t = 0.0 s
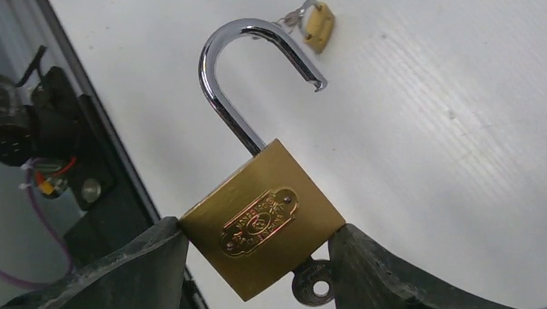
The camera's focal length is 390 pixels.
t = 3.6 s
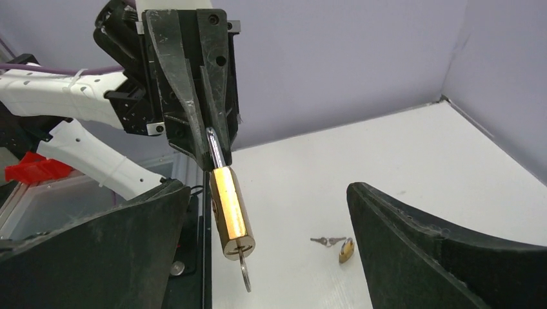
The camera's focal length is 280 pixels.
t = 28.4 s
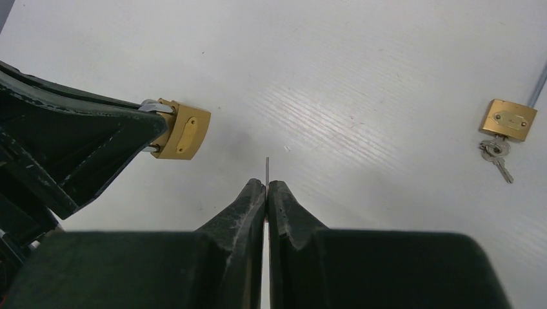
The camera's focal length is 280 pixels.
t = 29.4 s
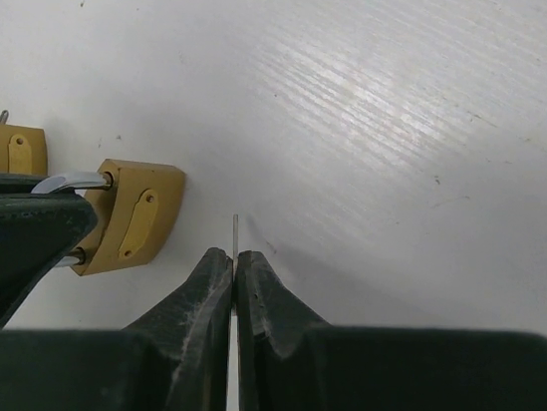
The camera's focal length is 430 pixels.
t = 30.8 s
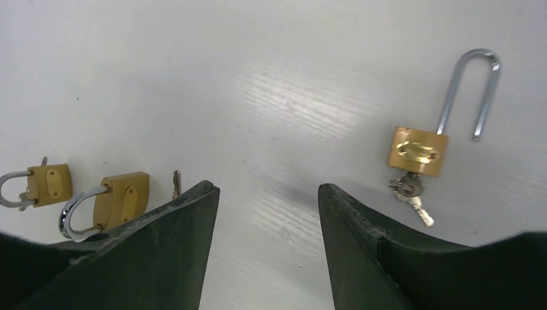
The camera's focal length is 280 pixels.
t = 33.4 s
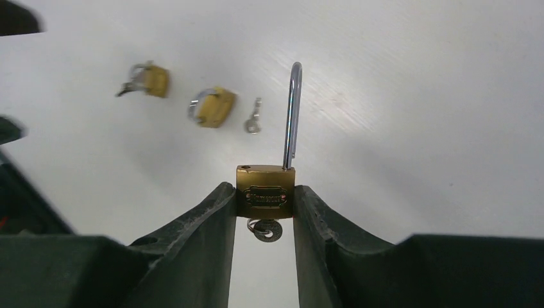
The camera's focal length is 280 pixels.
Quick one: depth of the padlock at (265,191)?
5.5 inches.

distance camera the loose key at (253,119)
12.8 inches.

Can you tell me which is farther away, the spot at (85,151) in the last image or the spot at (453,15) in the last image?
The spot at (85,151) in the last image.

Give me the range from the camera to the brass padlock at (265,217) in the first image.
5.4 inches.

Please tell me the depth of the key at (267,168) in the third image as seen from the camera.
11.1 inches.

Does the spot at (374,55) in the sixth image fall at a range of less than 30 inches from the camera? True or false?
True.

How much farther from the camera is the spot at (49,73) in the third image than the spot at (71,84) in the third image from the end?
7.3 inches.

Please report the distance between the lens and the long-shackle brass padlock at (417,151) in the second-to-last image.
6.6 inches.

